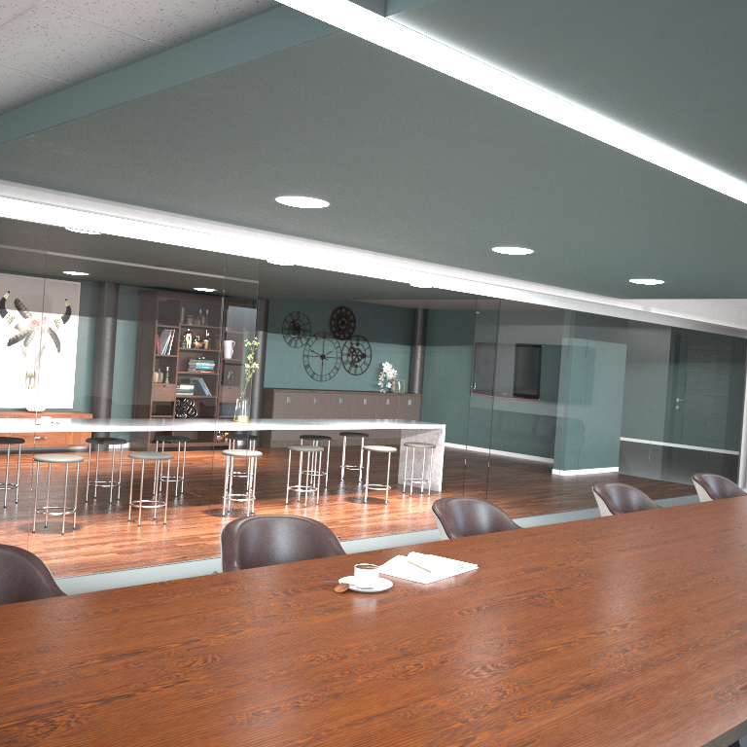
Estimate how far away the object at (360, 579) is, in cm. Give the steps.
Edge pixels: (338, 581), (392, 583)
Actual size ≈ 14.7 cm
Size in pixels = sqrt((392 - 338)^2 + (583 - 581)^2) = 54 px
Focal length ≈ 860 px
Depth = focal length * actual size / size in pixels = 860 * 14.7 / 54 = 234.1 cm
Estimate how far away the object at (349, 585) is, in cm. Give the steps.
Edge pixels: (326, 582), (372, 586)
Actual size ≈ 12.1 cm
Size in pixels = sqrt((372 - 326)^2 + (586 - 582)^2) = 46 px
Depth = focal length * actual size / size in pixels = 860 * 12.1 / 46 = 226.2 cm
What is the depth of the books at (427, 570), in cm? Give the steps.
Edge pixels: (377, 570), (477, 567)
Actual size ≈ 29.8 cm
Size in pixels = sqrt((477 - 377)^2 + (570 - 567)^2) = 100 px
Depth = focal length * actual size / size in pixels = 860 * 29.8 / 100 = 256.3 cm
